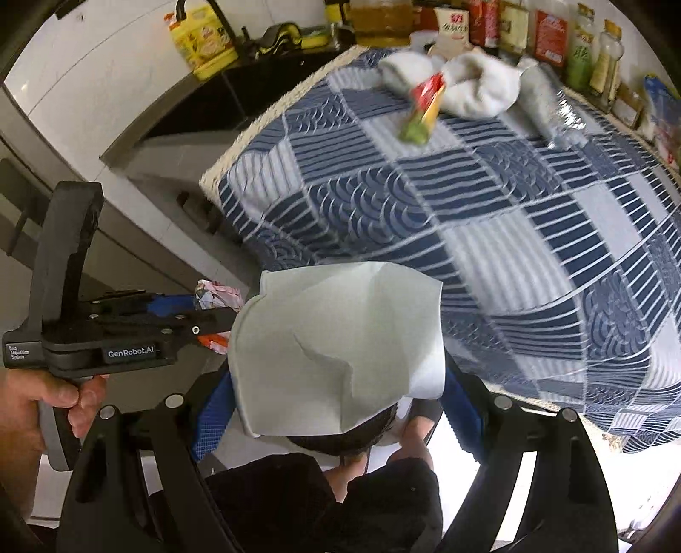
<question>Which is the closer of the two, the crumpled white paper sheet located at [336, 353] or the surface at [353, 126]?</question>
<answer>The crumpled white paper sheet located at [336, 353]</answer>
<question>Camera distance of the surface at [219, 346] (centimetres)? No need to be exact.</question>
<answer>18 centimetres</answer>
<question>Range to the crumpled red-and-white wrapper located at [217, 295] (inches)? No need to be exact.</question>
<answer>8 inches</answer>
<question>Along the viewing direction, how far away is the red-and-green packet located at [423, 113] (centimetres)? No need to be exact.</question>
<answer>17 centimetres</answer>
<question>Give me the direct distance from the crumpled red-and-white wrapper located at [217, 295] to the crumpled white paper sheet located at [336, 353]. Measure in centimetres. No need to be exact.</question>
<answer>14 centimetres</answer>
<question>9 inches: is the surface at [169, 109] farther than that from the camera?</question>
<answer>Yep</answer>
